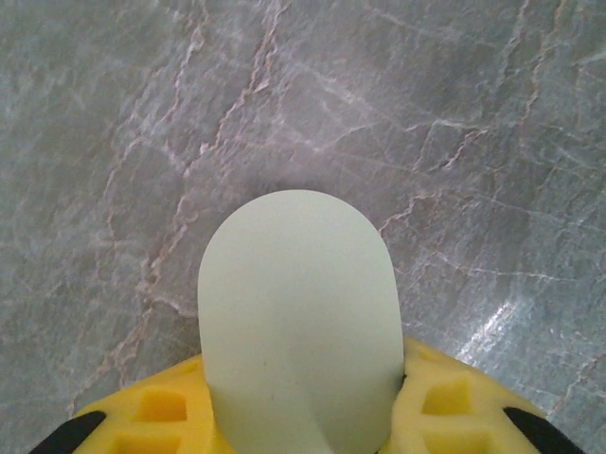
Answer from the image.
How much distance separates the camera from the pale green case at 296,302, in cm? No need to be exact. roughly 7 centimeters
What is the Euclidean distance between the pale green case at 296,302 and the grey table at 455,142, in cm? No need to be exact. roughly 6 centimeters
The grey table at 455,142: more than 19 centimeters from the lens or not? no
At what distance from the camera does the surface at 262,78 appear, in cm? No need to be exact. roughly 10 centimeters
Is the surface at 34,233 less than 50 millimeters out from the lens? no
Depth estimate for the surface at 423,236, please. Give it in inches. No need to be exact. roughly 4 inches
